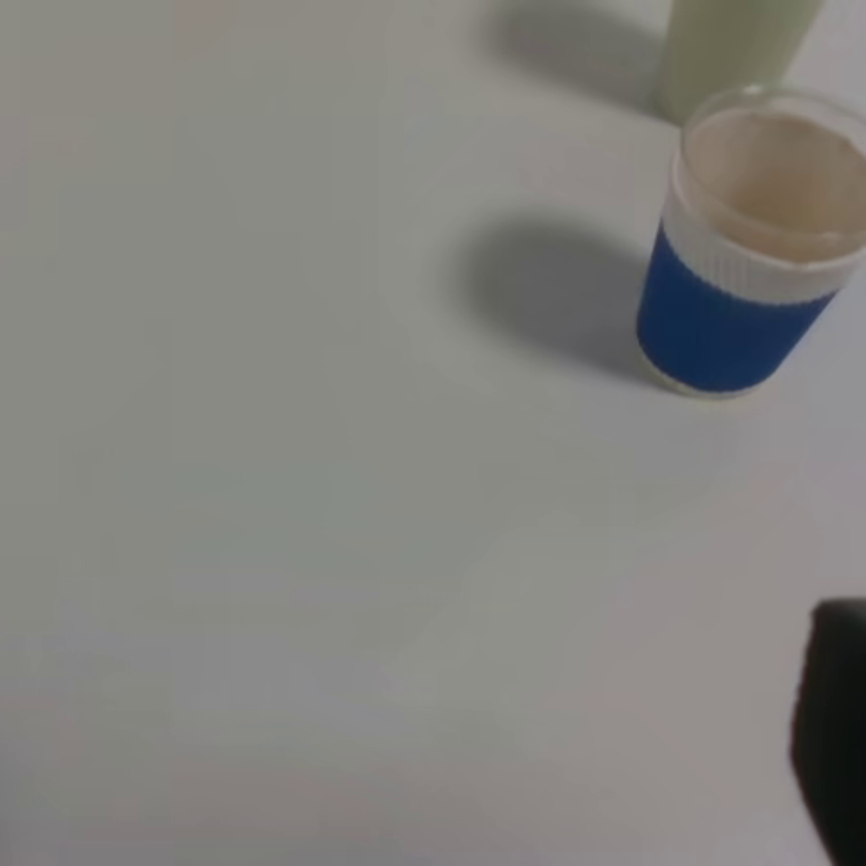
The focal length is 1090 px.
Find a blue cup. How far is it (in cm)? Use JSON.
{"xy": [760, 244], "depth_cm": 33.7}
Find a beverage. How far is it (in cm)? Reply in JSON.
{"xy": [724, 44], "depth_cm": 45.6}
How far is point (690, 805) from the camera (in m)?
0.332
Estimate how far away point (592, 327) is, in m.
0.432
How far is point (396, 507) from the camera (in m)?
0.388
